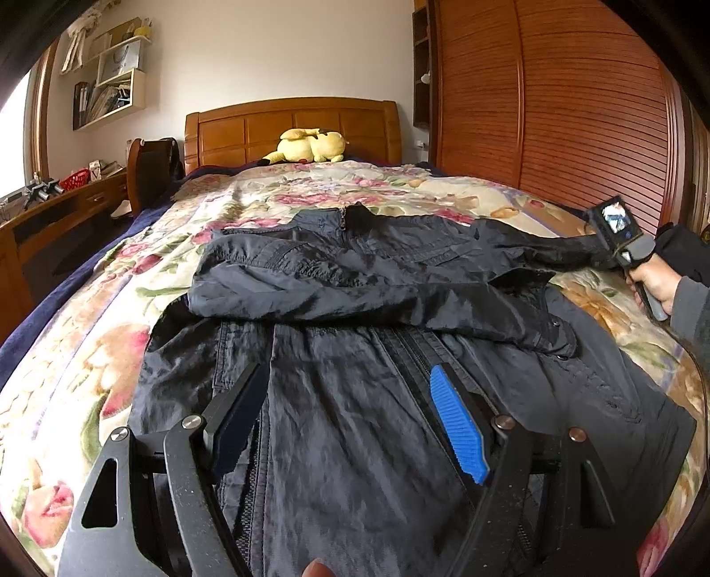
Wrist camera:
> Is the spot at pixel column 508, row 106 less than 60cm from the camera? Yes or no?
no
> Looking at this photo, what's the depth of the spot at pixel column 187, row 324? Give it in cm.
26.4cm
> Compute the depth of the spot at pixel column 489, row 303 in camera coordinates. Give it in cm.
24.5cm
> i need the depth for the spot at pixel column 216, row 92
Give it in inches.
48.6in
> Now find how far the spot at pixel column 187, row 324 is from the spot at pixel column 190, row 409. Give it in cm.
12.6cm
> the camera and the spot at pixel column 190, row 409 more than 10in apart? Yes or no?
no
